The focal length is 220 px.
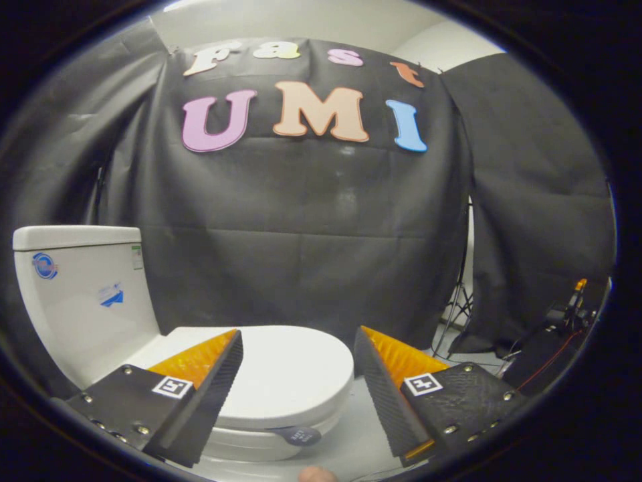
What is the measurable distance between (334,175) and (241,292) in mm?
596

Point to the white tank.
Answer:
(82, 294)

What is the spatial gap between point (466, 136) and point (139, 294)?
5.160 ft

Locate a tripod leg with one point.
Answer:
(453,314)

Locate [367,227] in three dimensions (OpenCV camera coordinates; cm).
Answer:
(17.0, -5.5, 78.8)

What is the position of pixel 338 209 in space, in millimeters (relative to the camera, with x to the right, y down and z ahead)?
(62, -131, 782)

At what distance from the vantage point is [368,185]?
794 mm

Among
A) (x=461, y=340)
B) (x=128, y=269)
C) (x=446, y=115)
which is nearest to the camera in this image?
(x=128, y=269)

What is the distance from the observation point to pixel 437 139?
81.7 centimetres

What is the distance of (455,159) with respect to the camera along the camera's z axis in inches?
32.72

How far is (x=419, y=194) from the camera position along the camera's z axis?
80.3 cm

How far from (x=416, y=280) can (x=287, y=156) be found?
74.1 cm

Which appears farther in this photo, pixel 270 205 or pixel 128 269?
pixel 270 205

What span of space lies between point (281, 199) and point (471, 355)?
4.350 feet

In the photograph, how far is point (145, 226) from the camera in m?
0.650

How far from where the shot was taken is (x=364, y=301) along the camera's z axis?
792 mm

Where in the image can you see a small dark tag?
(299, 437)

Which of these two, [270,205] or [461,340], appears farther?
[461,340]

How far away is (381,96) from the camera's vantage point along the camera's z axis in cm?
78.4

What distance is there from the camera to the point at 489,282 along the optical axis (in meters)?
0.884
